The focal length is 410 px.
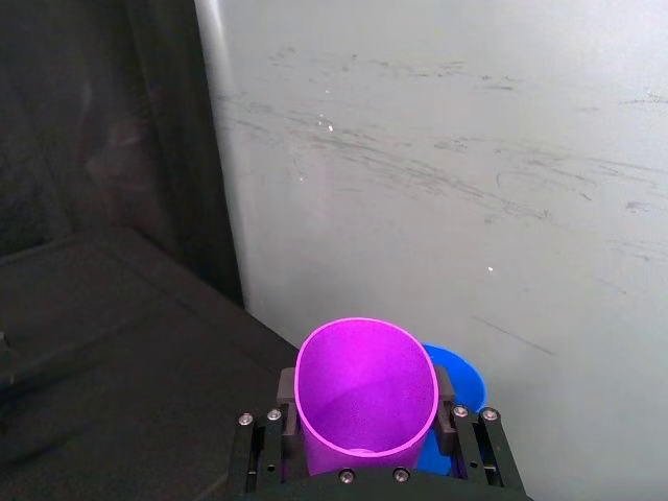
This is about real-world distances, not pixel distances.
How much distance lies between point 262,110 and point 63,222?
1.390 ft

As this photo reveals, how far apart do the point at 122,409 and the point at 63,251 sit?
0.408 m

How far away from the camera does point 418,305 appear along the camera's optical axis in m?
0.695

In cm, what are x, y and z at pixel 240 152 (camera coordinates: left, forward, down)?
(21.0, 93.4, -22.4)

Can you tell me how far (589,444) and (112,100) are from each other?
2.988 feet

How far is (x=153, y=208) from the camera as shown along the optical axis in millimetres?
828

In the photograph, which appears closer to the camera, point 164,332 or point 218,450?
point 218,450

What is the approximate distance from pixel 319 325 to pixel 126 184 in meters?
0.498

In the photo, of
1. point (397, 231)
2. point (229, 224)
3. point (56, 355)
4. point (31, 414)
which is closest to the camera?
point (31, 414)

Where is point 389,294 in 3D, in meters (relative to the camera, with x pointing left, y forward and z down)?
(-0.102, 0.739, 0.078)

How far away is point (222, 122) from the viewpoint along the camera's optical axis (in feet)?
3.052

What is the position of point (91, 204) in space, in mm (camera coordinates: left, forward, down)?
(447, 754, -88)

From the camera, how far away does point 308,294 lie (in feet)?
3.074

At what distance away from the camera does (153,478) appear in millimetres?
356

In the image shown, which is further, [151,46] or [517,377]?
[151,46]

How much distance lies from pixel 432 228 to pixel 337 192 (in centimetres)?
20.3

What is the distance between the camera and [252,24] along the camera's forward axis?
75.1 cm

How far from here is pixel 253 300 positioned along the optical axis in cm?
115.9

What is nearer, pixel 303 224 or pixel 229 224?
pixel 303 224

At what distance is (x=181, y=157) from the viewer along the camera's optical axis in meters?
0.823

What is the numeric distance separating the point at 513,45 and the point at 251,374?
46.6cm

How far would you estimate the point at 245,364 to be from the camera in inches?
18.66

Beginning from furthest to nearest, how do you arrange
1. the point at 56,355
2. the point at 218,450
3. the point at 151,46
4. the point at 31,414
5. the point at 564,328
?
1. the point at 151,46
2. the point at 564,328
3. the point at 56,355
4. the point at 31,414
5. the point at 218,450
